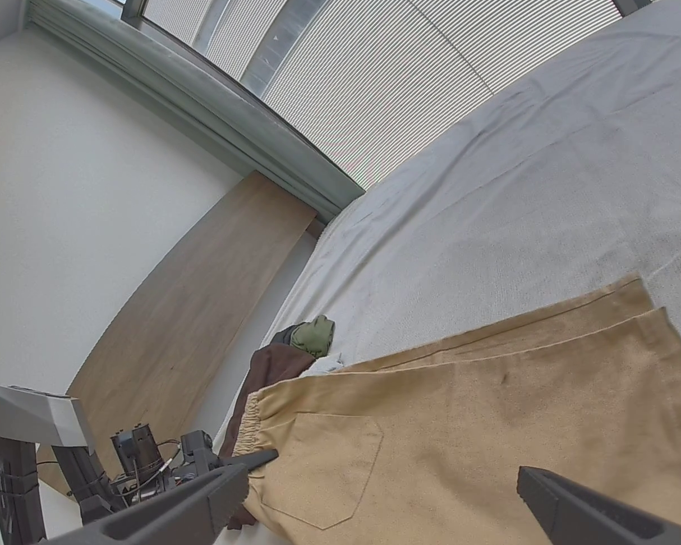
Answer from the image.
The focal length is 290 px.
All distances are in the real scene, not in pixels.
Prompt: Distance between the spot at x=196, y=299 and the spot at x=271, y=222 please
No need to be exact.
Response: ~51 centimetres

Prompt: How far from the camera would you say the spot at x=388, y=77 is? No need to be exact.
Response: ~105 centimetres

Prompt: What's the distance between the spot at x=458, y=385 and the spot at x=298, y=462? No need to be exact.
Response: ~21 centimetres

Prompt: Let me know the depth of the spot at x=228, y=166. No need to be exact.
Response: ~146 centimetres

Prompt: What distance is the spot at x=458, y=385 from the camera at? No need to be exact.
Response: ~23 centimetres

